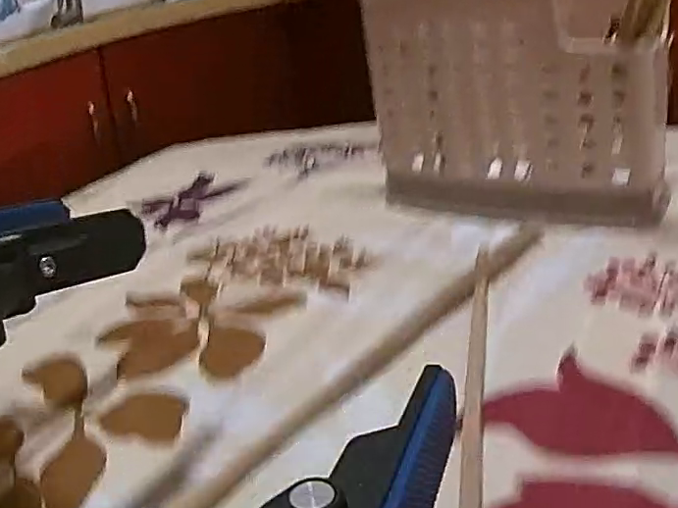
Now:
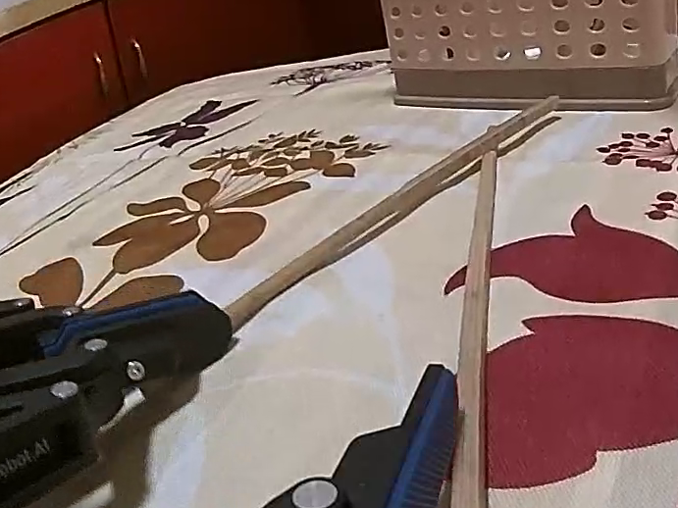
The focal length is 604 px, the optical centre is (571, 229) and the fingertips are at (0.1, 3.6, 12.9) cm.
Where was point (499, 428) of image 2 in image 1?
out of view
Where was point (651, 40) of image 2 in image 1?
[640, 165]
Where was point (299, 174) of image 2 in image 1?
[295, 283]
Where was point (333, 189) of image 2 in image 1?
[329, 308]
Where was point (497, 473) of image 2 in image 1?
out of view
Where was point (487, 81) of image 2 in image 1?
[477, 193]
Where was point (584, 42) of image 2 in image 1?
[573, 163]
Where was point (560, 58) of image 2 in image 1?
[550, 175]
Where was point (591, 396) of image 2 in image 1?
out of view
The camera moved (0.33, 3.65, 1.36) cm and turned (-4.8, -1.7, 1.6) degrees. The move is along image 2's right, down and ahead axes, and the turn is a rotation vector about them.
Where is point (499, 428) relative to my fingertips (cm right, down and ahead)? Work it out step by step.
Match in image 1: out of view, so can't triangulate
Estimated depth ≈ 13.4 cm
Right of the camera ≈ -1.7 cm
Down from the camera ≈ 4.6 cm
From the fingertips = (right, down, depth) − fingertips = (-1.7, 4.6, 13.4) − (0.1, 3.6, 12.9) = (-1.8, 1.0, 0.5) cm
If I closed now, would that point be between the fingertips? maybe
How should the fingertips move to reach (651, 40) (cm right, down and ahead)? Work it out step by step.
Match in image 1: (640, 165)
Lens distortion: too large to triangulate
Estimated depth ≈ 30.8 cm
Right of the camera ≈ 4.3 cm
Down from the camera ≈ -10.0 cm
From the fingertips = (right, down, depth) − fingertips = (4.3, -10.0, 30.8) − (0.1, 3.6, 12.9) = (4.2, -13.6, 17.9) cm
If I closed now, would that point be between the fingertips? no
